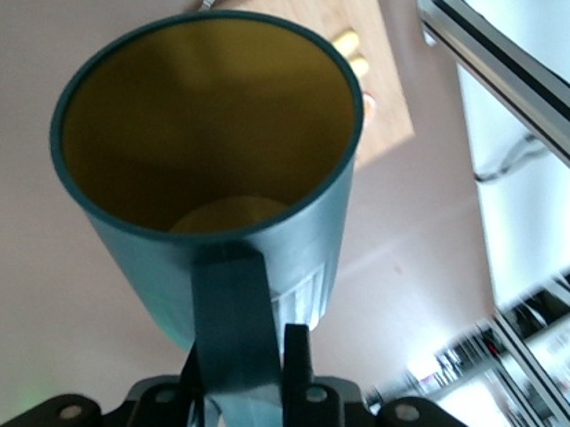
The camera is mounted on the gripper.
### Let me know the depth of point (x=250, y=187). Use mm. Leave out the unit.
206

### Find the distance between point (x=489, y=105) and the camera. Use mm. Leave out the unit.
788

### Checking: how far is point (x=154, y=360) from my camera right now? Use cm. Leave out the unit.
95.4

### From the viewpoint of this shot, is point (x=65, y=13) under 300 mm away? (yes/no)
no

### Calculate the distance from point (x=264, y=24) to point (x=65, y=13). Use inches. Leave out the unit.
14.3

